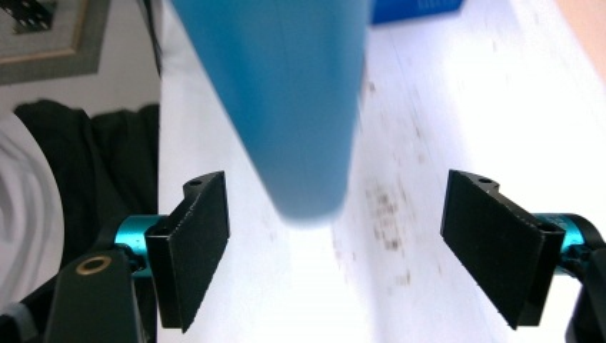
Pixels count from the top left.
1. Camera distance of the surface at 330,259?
30.3 cm.
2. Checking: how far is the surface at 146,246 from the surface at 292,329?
25.5 cm.
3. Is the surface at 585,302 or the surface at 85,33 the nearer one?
The surface at 585,302.
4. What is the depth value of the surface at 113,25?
137.1 cm.
